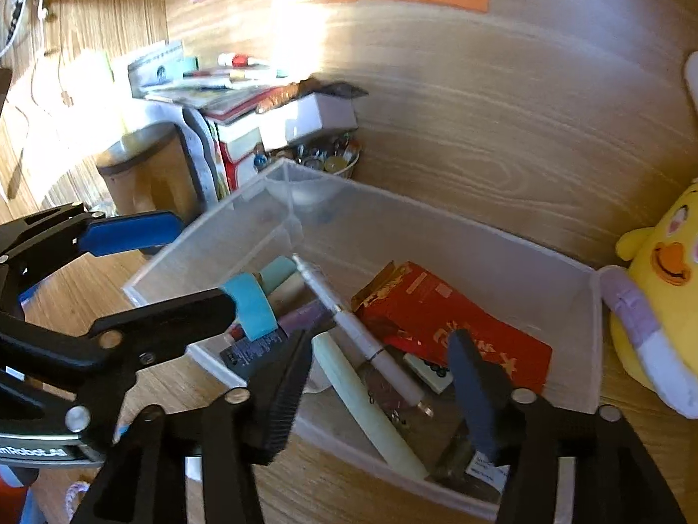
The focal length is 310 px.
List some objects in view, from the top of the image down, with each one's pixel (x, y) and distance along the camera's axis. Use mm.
- red marker: [225, 59], 296 mm
- white small box: [313, 115], 242 mm
- red packet: [415, 312], 187 mm
- white pen: [374, 351], 174 mm
- white small box: [438, 379], 175 mm
- pale green tube: [383, 436], 150 mm

